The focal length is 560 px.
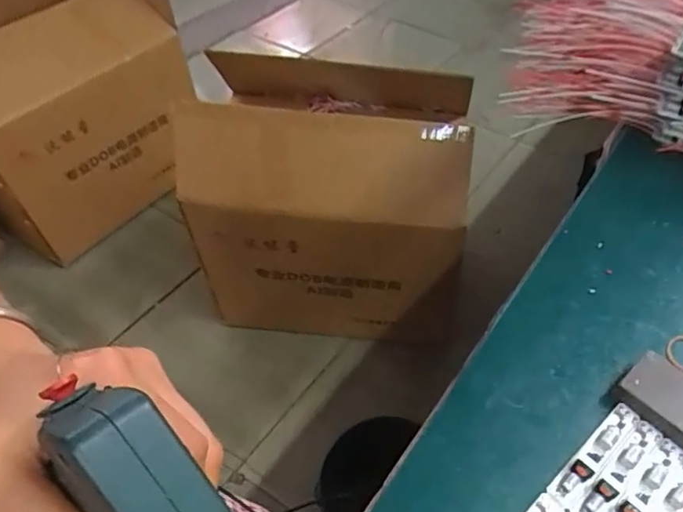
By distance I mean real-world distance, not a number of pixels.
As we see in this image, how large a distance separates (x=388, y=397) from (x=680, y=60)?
81.5 cm

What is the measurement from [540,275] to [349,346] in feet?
2.56

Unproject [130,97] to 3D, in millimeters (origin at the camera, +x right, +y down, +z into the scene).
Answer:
(-459, -346, 1351)

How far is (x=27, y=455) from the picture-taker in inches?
8.47

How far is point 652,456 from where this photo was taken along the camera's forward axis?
278 mm

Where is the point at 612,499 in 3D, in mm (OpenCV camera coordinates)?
(138, 124, 263)

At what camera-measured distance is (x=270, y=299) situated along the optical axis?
110.9 cm

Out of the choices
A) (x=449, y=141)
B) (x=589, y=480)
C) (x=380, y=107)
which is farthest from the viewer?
(x=380, y=107)

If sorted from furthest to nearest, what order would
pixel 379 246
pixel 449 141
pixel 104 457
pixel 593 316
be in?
pixel 379 246 → pixel 449 141 → pixel 593 316 → pixel 104 457

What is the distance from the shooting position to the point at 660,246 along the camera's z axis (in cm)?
37.5

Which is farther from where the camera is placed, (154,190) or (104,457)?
(154,190)

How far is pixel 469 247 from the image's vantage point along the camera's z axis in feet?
4.07

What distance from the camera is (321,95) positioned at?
1.08m

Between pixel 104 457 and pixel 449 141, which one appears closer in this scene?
pixel 104 457

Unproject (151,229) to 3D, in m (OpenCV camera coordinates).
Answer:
(-0.464, -0.061, 1.485)

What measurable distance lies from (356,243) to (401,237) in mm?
83

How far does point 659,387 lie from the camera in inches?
11.58

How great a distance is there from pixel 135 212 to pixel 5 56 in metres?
0.45

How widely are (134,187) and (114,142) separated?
5.83 inches

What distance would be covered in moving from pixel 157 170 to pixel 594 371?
1323 millimetres

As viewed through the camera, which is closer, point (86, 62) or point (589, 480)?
point (589, 480)

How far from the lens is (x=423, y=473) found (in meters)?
0.29

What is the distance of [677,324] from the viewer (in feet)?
1.10
